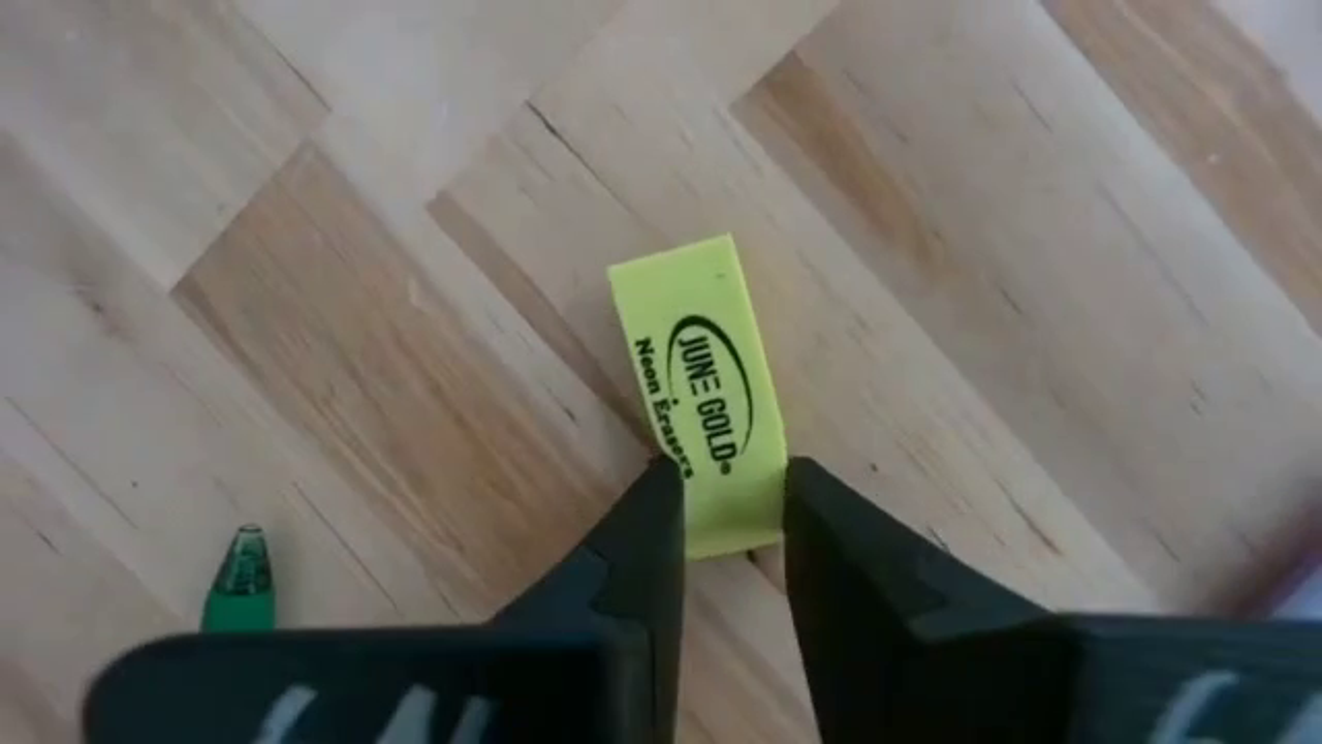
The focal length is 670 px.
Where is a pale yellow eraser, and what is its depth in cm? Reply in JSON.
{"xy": [682, 292], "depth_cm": 9.4}
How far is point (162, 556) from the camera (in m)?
0.119
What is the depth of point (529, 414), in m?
0.109
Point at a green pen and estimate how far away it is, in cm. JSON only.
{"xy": [240, 600], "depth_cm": 11.1}
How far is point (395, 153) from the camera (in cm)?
10.4
